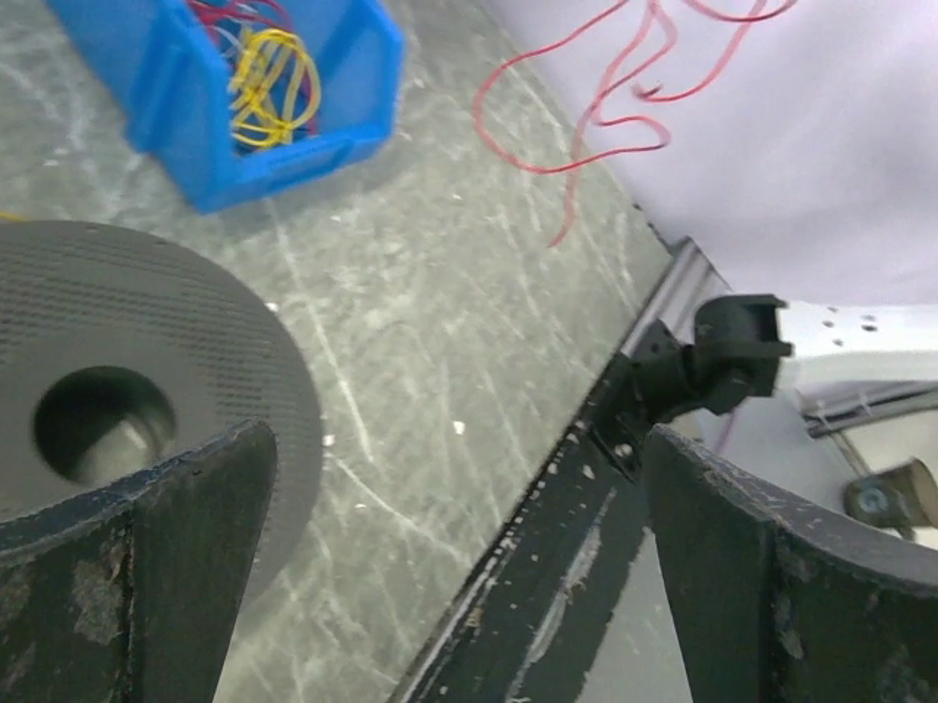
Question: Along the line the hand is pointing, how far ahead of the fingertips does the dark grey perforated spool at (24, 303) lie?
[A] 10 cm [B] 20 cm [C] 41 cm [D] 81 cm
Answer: A

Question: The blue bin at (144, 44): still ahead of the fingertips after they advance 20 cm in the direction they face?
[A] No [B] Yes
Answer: B

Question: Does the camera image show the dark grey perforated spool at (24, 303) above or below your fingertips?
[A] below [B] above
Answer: B

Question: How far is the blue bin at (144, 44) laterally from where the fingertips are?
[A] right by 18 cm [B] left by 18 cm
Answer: B

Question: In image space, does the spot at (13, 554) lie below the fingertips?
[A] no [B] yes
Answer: B

